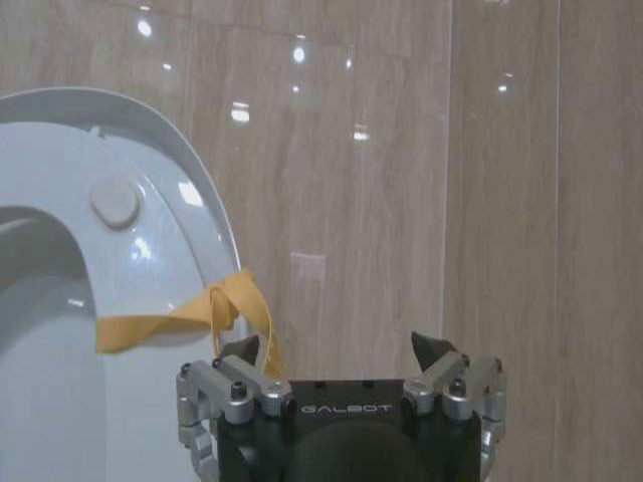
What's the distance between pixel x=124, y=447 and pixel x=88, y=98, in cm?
23.7
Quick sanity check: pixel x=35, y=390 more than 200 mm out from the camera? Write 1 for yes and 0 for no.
1
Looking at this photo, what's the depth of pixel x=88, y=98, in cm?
29.5
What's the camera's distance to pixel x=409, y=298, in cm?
52.2
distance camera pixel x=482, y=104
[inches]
20.5
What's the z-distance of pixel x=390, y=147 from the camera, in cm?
55.3
